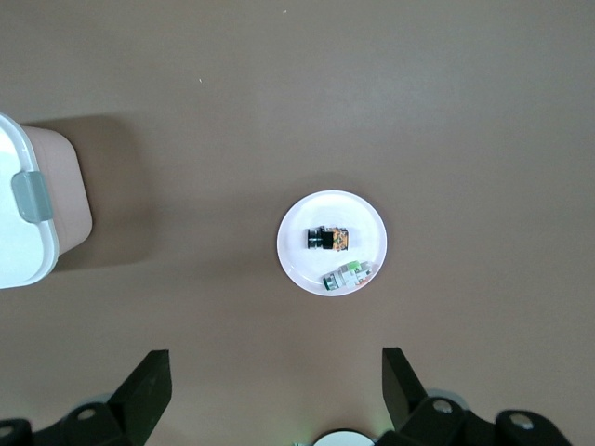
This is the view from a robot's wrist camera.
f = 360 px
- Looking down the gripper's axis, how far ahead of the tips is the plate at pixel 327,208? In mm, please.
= 444
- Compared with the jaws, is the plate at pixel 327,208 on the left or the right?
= right
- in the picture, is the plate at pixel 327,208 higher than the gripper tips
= yes
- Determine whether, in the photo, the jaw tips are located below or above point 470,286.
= below
